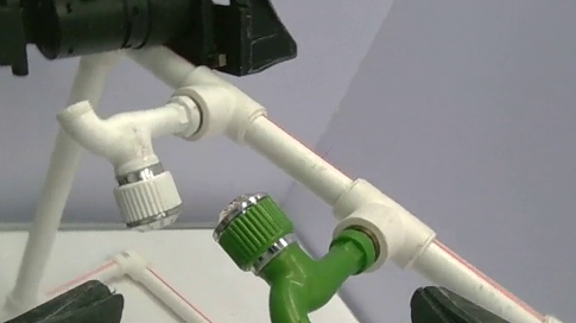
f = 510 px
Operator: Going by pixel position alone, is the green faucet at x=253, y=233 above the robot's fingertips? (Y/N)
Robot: Y.
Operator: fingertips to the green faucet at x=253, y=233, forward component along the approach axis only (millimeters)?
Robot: 82 millimeters.
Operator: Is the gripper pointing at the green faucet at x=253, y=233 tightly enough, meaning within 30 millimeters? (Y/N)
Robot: N.
